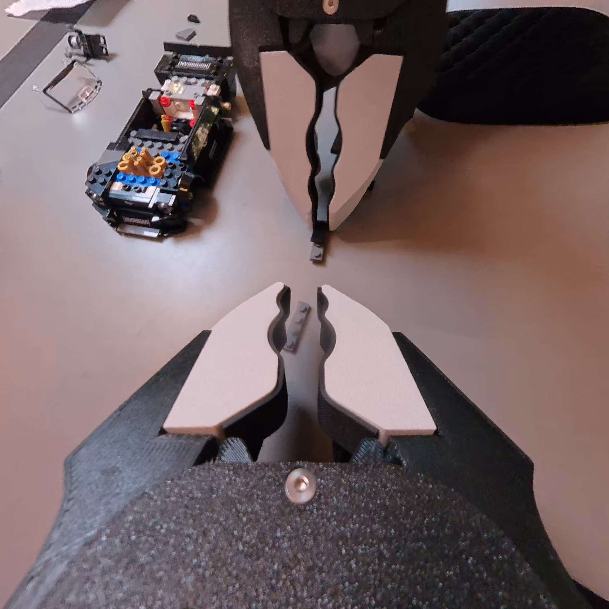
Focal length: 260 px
Input: Range to the partly built lego car at (x=163, y=157) in meters?
Output: 0.187 m
Input: How far is the dark grey four-stud plate at (x=297, y=326) away from the matte grey-brown table at (x=465, y=298) in meters?
Output: 0.110 m
Input: Checking: how far is the matte grey-brown table at (x=465, y=298) from my camera right now in meters?
Output: 0.168 m
Input: How much distance separates the camera from the small black assembly at (x=86, y=43) in meters?
Output: 0.266 m
Input: How far does the dark grey four-stud plate at (x=297, y=326) lie from the point of view of this shot in meters?
Output: 0.165 m
Input: Estimate the extra distance from the camera to point (x=535, y=266) compared with point (x=333, y=436). In meters, please.
Output: 0.098 m
Input: Length of the straight line joining point (x=535, y=266) and the partly built lego car at (x=163, y=157) in meters?
Output: 0.266 m
Input: How far back is point (x=569, y=332) relative to point (x=209, y=405), as seen by the camera in meters?
Output: 0.089 m
